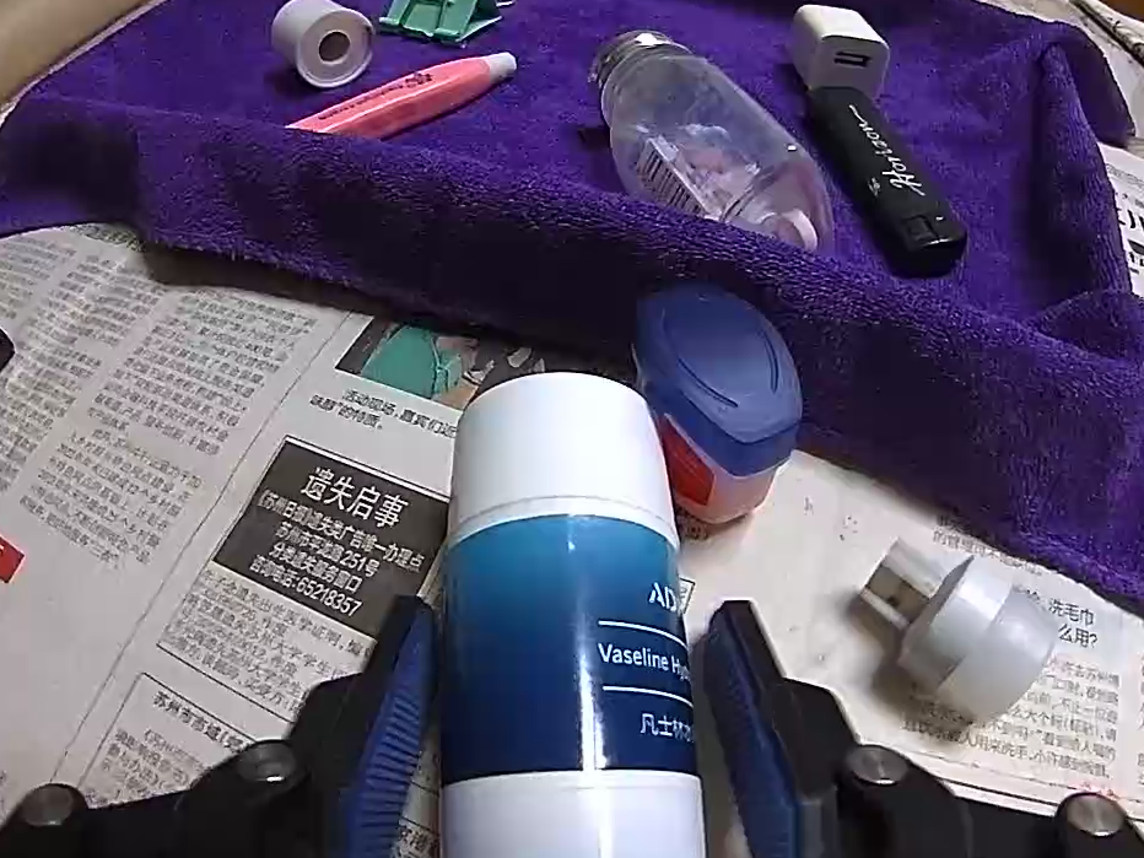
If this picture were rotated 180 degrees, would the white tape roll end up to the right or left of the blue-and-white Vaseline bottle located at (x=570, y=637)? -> right
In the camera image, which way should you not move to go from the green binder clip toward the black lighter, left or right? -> left
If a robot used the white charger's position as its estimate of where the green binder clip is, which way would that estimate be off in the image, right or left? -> right
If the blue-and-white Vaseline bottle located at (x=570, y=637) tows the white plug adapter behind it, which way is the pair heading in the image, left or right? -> left
